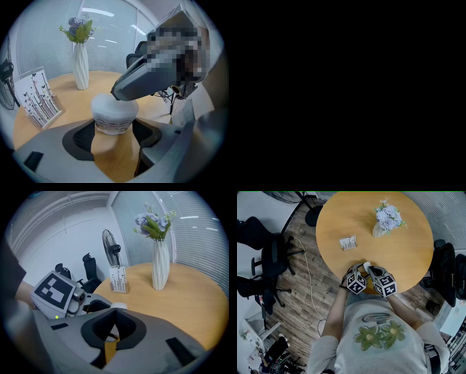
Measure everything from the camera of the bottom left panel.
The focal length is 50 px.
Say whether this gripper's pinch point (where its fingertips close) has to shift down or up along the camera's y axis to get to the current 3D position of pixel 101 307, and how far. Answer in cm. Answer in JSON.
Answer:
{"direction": "down", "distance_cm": 2.5}

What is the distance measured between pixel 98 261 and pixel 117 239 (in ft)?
2.575

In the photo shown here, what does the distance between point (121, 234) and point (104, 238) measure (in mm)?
623

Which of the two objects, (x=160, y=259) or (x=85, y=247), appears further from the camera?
(x=85, y=247)

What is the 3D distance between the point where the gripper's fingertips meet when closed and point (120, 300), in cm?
14.4

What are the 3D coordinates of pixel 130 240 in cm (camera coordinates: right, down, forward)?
(35.5, -91.3, 100.4)

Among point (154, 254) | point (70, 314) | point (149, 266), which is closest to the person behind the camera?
point (70, 314)

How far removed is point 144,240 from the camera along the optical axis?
718mm

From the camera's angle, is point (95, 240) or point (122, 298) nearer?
point (122, 298)

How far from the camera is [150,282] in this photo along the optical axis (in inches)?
11.22

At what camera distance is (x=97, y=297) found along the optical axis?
0.151m

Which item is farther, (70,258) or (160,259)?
(70,258)

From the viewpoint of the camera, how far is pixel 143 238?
70.7cm

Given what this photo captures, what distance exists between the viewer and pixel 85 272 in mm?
1410

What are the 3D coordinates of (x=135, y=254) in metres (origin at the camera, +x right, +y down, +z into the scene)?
(0.470, -0.607, 1.089)

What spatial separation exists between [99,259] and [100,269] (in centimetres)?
28.1

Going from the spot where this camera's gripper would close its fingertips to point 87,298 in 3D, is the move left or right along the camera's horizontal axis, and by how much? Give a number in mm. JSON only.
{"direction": "left", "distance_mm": 66}

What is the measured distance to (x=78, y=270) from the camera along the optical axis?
1334 mm

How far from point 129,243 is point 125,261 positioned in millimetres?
498

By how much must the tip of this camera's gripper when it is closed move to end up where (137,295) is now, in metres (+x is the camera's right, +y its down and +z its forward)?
(0.113, 0.014, 0.134)

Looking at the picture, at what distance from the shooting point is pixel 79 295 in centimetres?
9.2

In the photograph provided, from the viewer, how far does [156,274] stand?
0.610 feet

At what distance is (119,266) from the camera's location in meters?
0.253

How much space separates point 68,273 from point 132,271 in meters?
1.428

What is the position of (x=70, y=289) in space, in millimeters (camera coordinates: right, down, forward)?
(-85, 16, 86)

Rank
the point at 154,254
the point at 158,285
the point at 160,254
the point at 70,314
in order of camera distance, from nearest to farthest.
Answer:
the point at 70,314 → the point at 160,254 → the point at 154,254 → the point at 158,285

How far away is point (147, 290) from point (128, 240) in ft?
4.328
